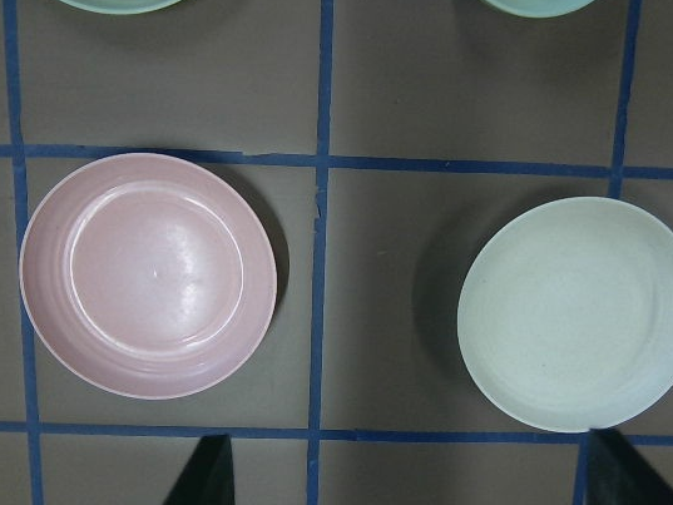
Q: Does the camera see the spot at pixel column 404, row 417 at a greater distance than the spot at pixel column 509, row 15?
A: yes
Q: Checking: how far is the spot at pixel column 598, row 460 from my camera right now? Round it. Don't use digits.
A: fourteen centimetres
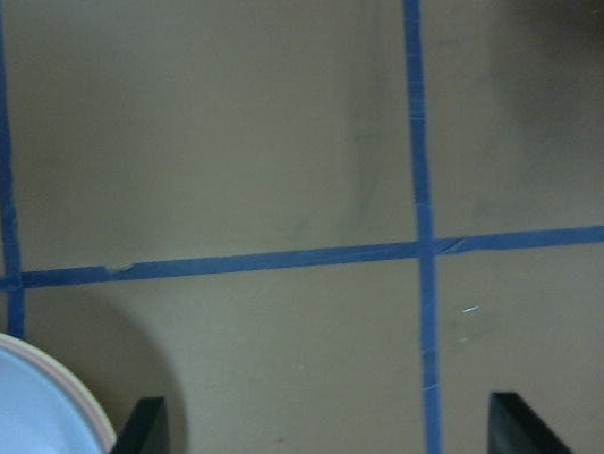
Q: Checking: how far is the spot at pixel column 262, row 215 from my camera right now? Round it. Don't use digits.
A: thirty-one centimetres
